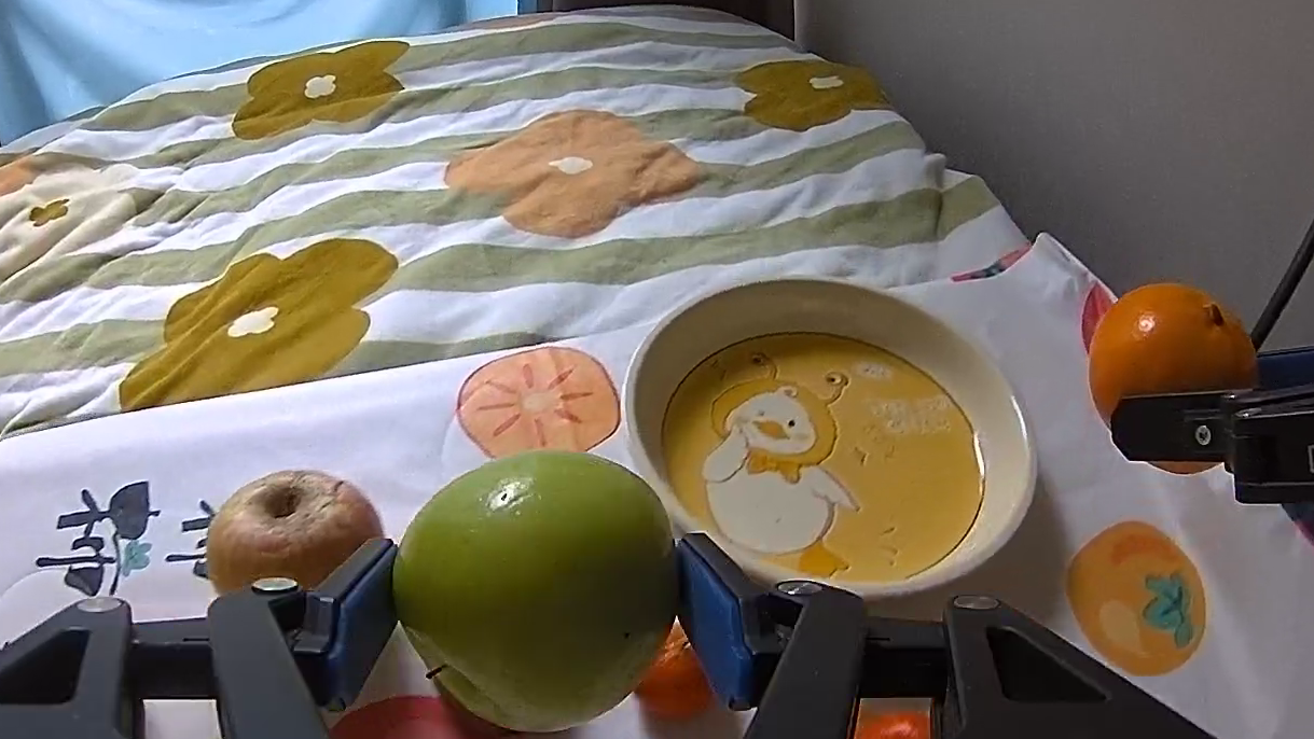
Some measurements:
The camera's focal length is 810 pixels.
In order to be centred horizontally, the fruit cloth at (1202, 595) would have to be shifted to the left.
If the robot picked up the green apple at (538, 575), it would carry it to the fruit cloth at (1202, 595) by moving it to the right in the frame.
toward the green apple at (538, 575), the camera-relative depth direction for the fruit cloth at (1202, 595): closer
